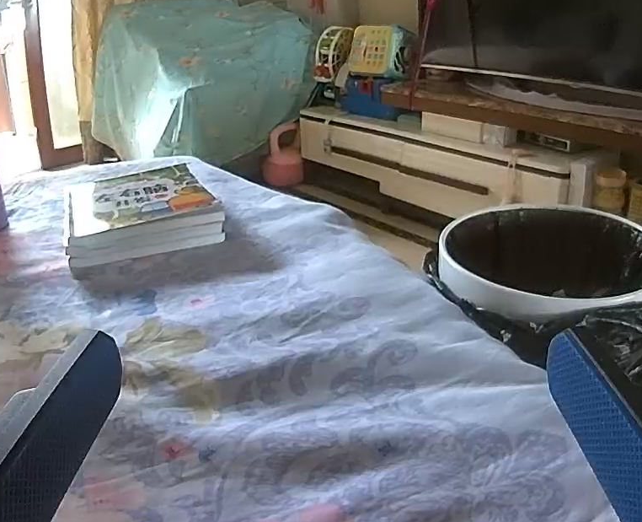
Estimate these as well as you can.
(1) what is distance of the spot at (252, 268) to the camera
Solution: 44 centimeters
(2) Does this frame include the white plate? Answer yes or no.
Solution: no
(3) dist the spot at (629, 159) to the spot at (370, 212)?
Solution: 90 centimeters
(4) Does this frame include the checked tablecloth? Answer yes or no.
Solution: no
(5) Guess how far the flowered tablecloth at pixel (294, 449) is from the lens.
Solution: 26 centimeters
